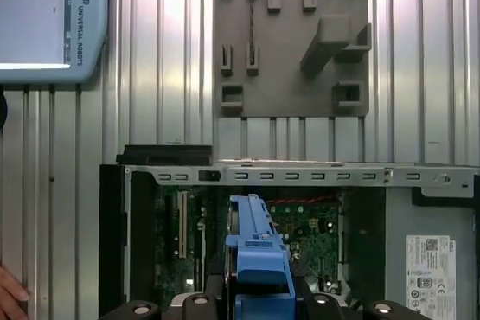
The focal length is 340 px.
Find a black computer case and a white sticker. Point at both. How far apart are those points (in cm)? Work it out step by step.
Black computer case: pixel (304, 176), depth: about 29.7 cm
White sticker: pixel (431, 266), depth: about 30.4 cm
Difference across the image: about 14.2 cm
Depth difference = 30.4 - 29.7 = 0.7 cm
Distance = sqrt(difference across the image^2 + depth difference^2) = sqrt(14.2^2 + 0.7^2) = 14.2 cm
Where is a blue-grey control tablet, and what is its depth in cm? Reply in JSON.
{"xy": [32, 21], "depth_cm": 46.3}
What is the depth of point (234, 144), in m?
0.474
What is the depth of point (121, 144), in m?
0.487
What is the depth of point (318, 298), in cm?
11.6
